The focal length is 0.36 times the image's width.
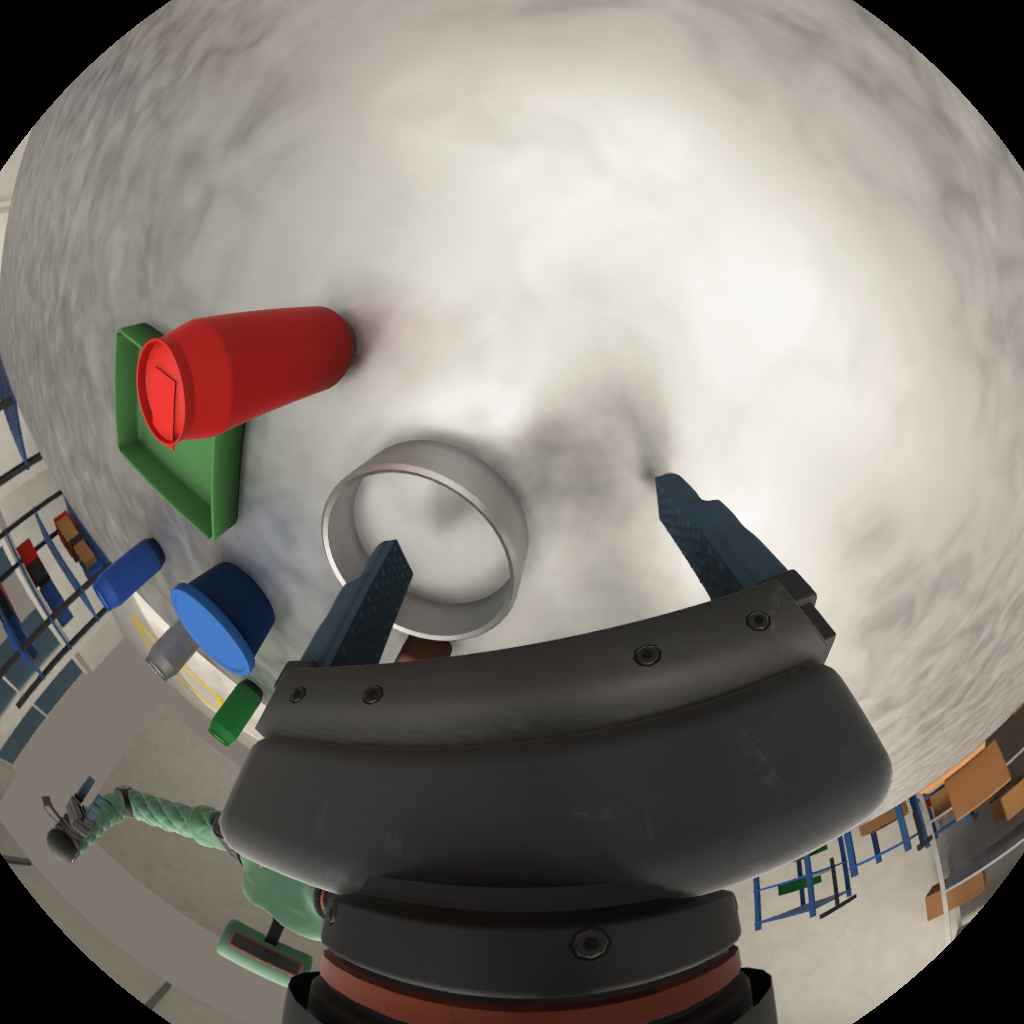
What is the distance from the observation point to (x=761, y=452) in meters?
0.139

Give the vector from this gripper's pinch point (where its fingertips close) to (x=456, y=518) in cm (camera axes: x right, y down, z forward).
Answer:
(-3.3, -0.4, 2.6)

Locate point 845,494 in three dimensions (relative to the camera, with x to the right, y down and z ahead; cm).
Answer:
(17.3, -0.9, 13.7)

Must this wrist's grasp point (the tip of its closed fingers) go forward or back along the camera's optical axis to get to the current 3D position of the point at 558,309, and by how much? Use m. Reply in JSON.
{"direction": "back", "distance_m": 0.023}

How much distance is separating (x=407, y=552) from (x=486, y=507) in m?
0.074

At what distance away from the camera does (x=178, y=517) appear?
23.9 centimetres

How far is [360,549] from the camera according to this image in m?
0.197

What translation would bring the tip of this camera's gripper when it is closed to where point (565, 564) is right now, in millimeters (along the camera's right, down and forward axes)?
(21, 20, 33)

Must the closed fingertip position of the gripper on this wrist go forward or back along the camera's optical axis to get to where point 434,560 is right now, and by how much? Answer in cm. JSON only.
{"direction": "forward", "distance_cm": 4.2}

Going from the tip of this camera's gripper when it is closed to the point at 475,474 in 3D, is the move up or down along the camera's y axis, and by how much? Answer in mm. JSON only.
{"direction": "up", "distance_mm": 23}

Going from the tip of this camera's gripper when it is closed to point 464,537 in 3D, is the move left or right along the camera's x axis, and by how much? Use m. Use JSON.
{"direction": "left", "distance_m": 0.030}

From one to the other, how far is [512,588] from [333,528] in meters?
0.093

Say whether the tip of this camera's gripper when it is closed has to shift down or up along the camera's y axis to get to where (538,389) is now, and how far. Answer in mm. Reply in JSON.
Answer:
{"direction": "up", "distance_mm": 57}

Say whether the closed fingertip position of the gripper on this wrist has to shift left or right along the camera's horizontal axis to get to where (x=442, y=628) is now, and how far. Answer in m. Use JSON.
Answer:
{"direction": "left", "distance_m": 0.043}

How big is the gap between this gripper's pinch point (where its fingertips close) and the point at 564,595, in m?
0.062

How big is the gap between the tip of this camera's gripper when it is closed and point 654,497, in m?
0.061

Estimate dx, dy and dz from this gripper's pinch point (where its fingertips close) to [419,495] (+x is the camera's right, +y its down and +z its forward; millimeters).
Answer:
(-51, -15, 24)

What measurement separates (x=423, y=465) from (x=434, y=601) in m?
0.099

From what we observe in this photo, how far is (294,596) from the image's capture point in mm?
245

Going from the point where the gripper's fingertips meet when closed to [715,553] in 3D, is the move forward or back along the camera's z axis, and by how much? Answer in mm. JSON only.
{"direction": "back", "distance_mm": 61}
